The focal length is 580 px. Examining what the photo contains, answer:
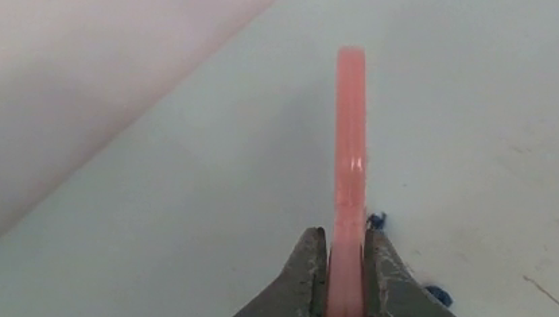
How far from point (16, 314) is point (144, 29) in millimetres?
212

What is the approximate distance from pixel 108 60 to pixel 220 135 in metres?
0.094

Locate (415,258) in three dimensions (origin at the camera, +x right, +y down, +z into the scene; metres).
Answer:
(0.072, 0.053, 0.297)

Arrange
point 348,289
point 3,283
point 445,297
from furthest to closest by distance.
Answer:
point 3,283 > point 445,297 > point 348,289

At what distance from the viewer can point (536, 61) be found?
12.70 inches

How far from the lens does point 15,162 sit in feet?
1.419

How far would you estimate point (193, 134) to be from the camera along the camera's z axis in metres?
0.423

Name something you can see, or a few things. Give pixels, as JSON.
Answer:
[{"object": "pink brush", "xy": [349, 157]}]

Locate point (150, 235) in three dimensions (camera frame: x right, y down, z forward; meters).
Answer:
(-0.083, 0.051, 0.393)

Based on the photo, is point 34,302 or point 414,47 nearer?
point 414,47

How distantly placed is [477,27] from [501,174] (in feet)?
0.357

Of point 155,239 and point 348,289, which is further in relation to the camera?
point 155,239

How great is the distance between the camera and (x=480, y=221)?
29.0 cm

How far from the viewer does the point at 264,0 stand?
45.5cm

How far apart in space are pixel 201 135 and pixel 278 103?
61 millimetres

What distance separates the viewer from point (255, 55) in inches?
17.17

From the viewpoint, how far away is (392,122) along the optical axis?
0.349 m

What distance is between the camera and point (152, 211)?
1.321 feet
